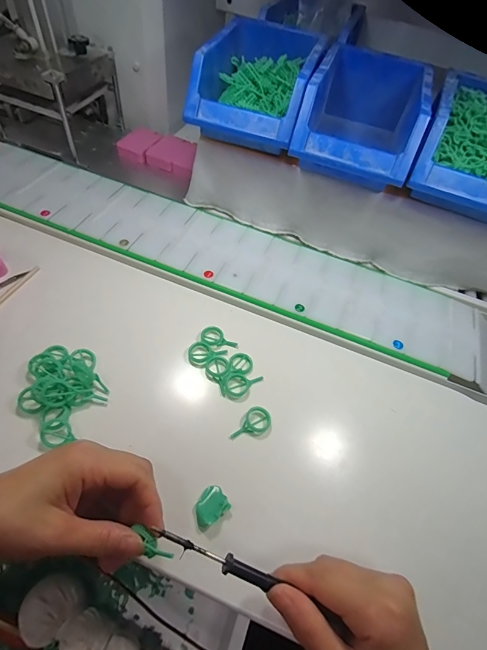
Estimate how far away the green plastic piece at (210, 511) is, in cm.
27.9
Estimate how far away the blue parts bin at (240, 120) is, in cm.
42.3
